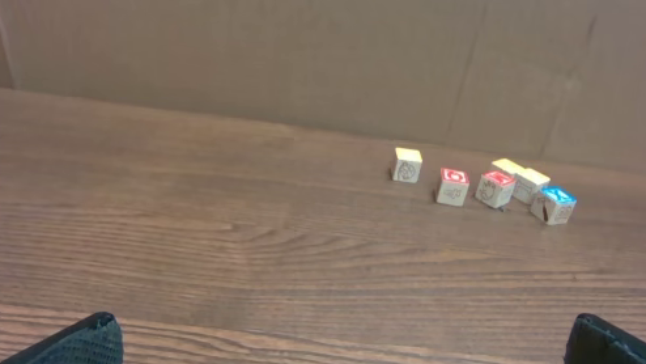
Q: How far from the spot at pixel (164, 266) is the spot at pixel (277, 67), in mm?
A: Just about 351mm.
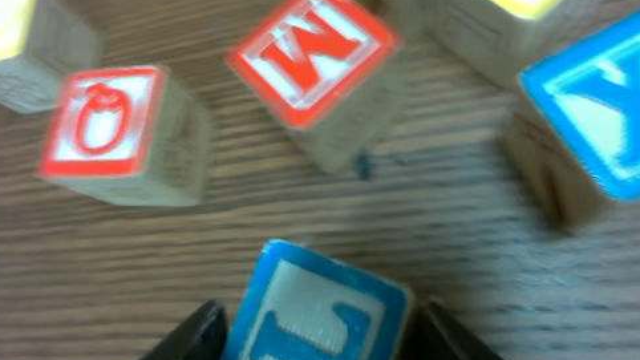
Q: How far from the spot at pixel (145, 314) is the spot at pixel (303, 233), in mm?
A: Just about 51mm.
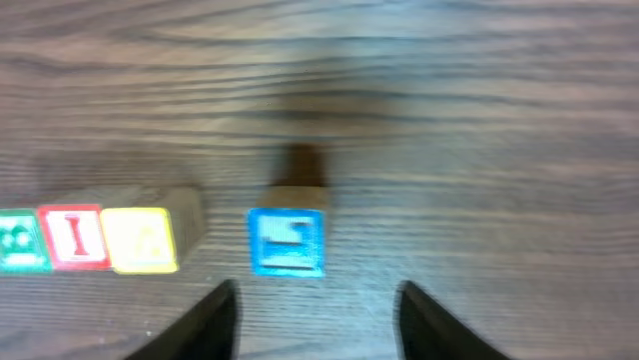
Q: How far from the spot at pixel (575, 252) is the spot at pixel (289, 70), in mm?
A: Just about 155mm.
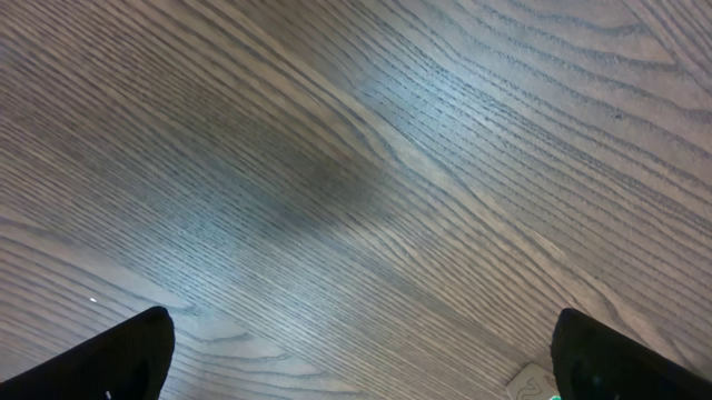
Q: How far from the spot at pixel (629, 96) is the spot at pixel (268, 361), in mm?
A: Just about 279mm.
